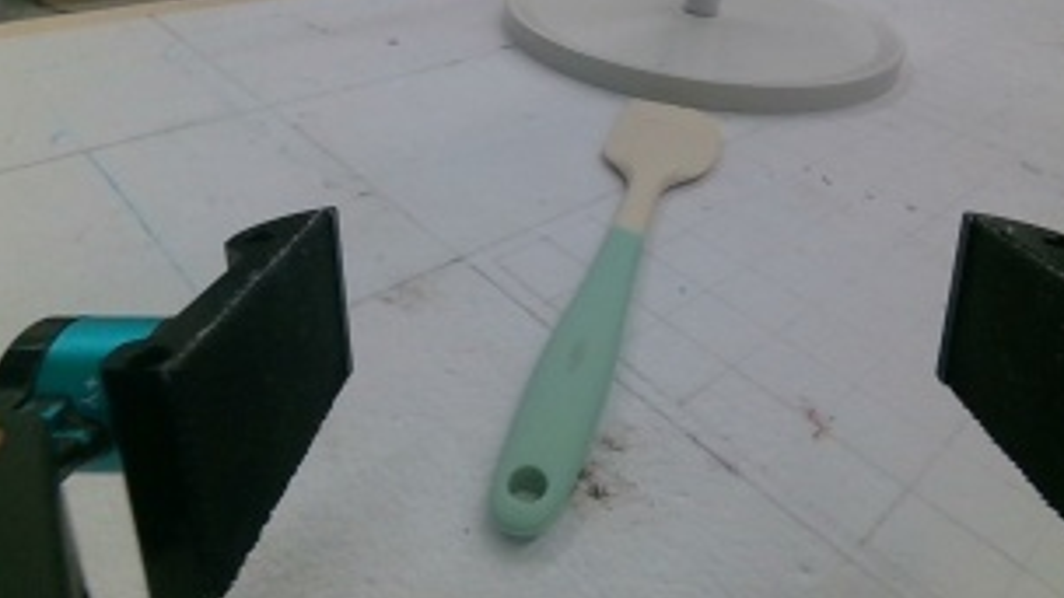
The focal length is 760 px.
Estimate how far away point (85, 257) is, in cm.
20.7
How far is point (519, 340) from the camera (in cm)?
19.3
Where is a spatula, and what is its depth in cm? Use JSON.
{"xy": [659, 152], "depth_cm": 28.4}
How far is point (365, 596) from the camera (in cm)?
13.3
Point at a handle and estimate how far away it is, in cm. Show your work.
Pixel: (561, 400)
Endpoints: (536, 369), (604, 396)
Apparent size = √((604 − 536)² + (396 − 369)²) = 73 px
True size ≈ 1.8 cm
Depth = focal length × true size / apparent size = 760 × 1.8 / 73 = 18.7 cm
